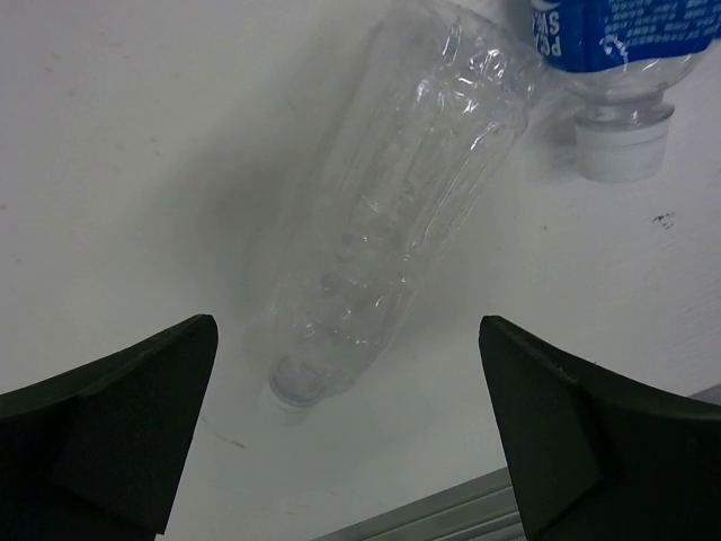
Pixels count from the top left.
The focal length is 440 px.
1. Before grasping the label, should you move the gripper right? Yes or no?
yes
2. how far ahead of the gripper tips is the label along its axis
approximately 6.0 cm
